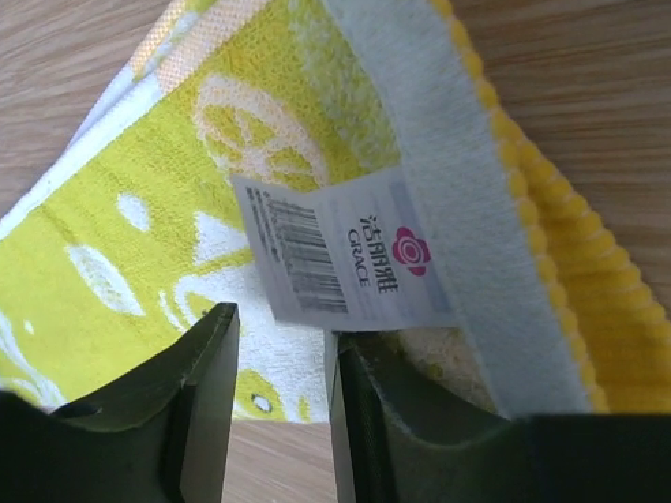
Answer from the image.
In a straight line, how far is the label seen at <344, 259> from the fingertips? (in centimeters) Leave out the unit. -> 3.7
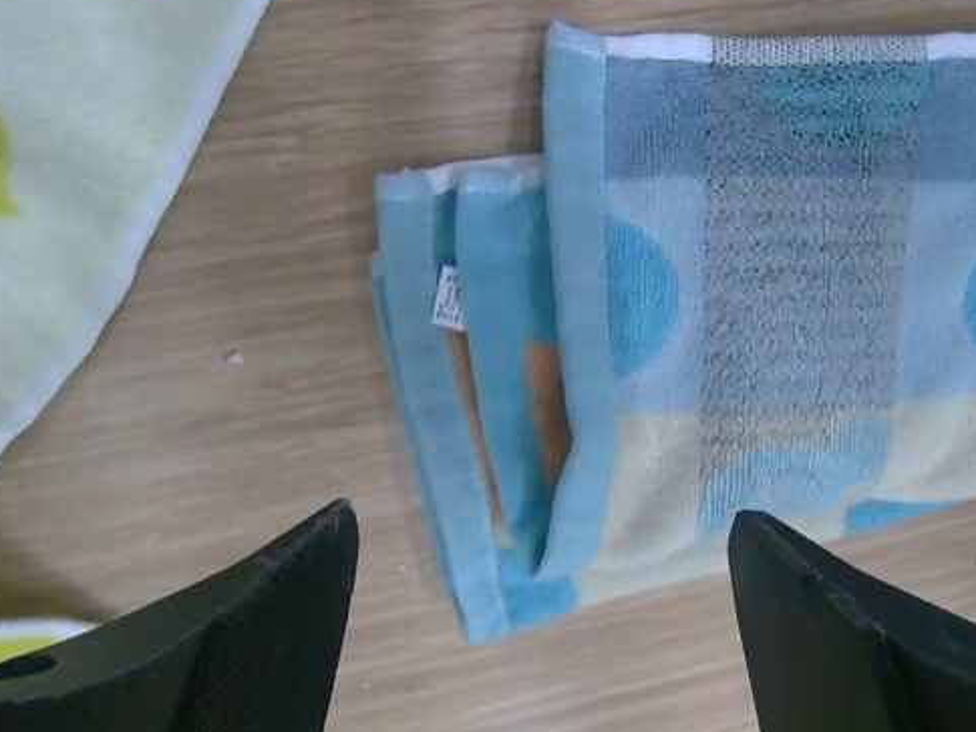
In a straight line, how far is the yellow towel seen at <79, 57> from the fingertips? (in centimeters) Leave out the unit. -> 14.6
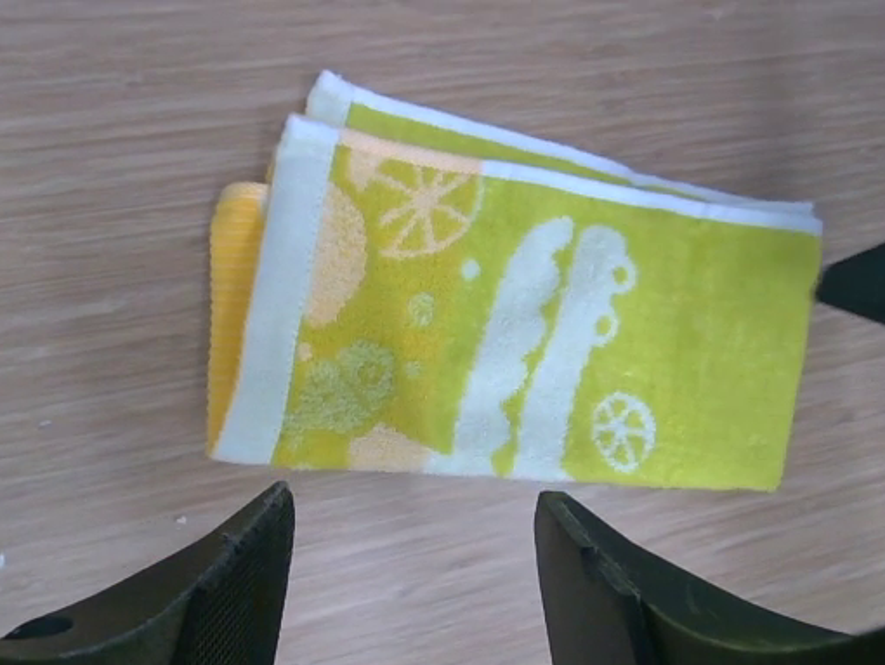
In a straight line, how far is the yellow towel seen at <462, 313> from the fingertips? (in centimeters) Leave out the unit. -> 13.7
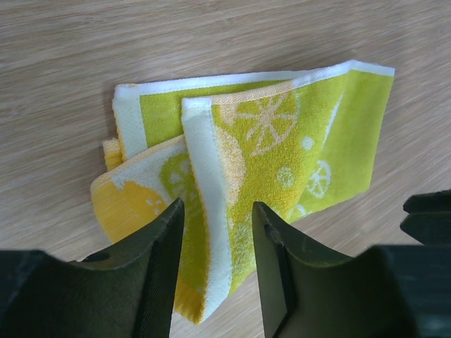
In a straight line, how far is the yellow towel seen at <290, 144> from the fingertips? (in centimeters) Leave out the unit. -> 6.5
